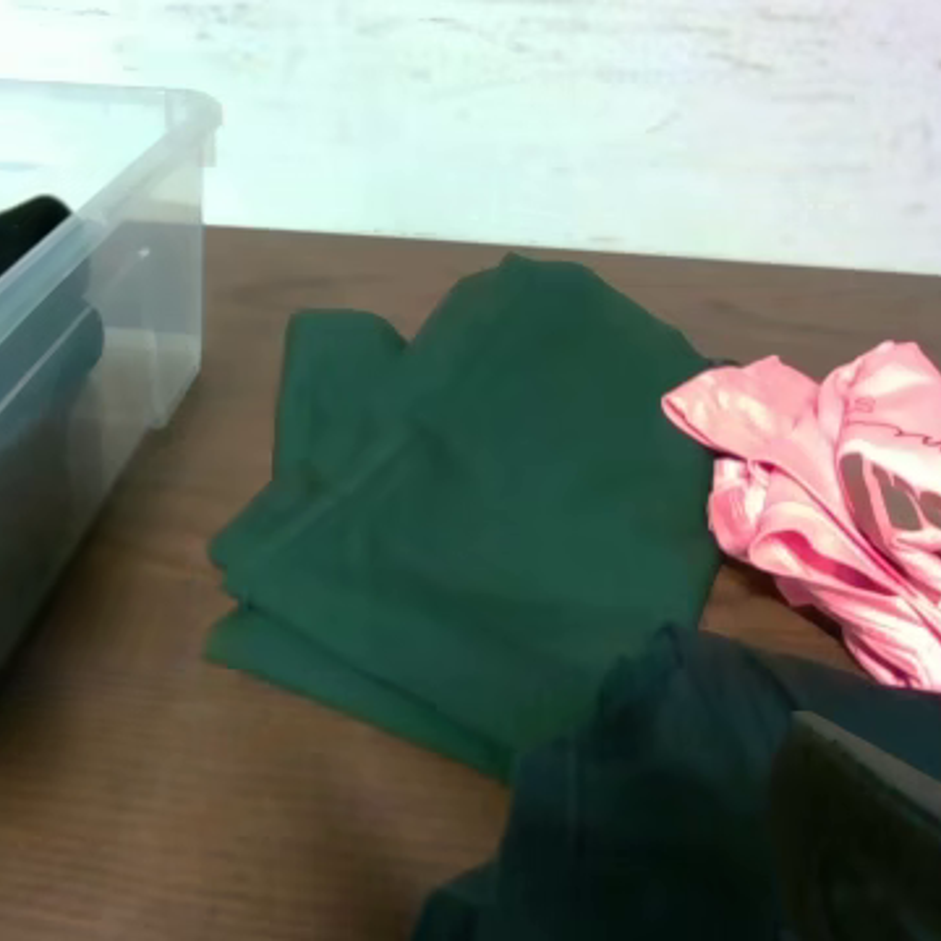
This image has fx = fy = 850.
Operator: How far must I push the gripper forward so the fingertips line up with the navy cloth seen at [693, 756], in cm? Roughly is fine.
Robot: Approx. 10cm.
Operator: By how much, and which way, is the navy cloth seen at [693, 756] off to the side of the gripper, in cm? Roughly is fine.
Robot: 9cm right, more or less.
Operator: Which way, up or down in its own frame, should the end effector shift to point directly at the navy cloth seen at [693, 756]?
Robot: It's down in the gripper's frame.
